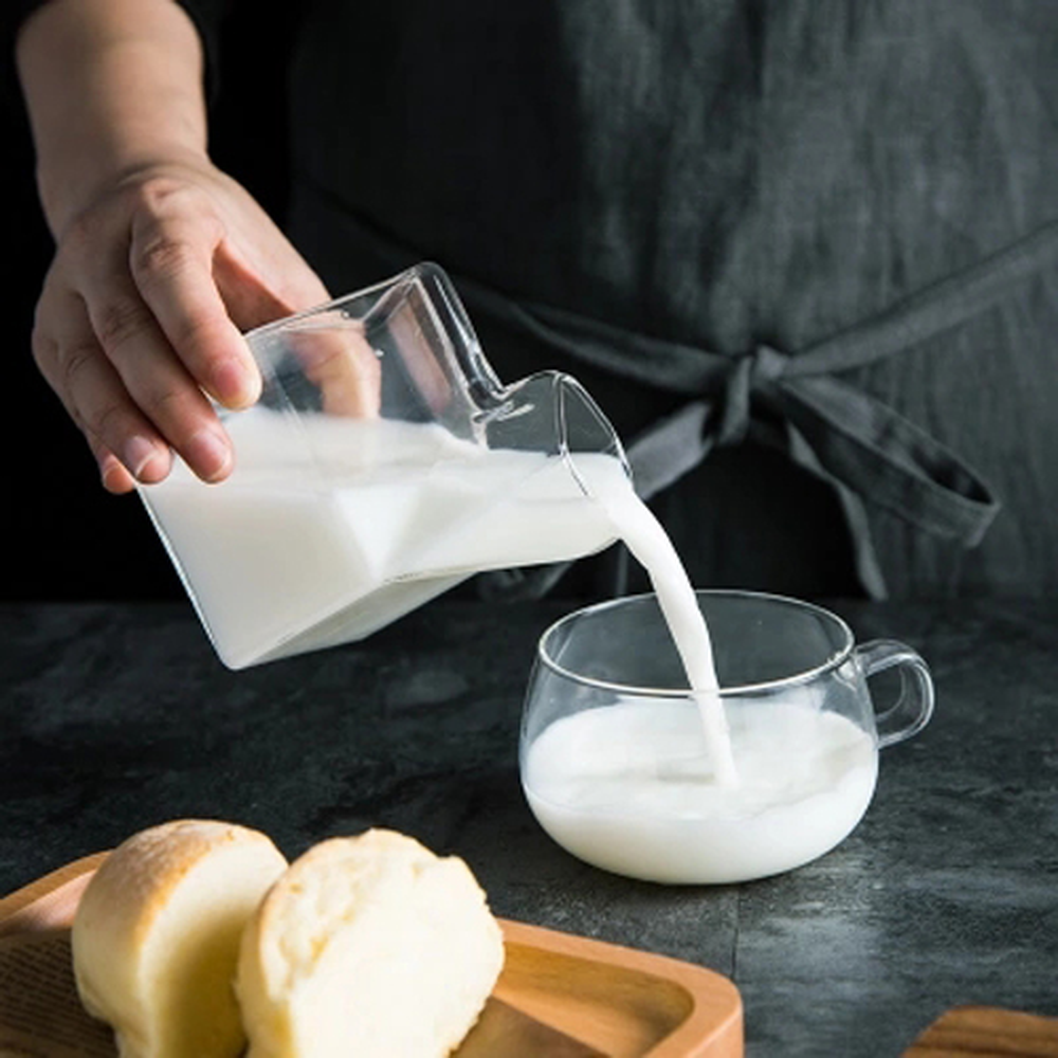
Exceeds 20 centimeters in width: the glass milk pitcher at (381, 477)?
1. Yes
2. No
2
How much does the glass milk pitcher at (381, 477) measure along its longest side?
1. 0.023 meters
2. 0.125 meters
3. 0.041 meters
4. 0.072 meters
2
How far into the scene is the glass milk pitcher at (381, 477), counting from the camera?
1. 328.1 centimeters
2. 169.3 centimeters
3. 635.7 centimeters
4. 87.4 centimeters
4
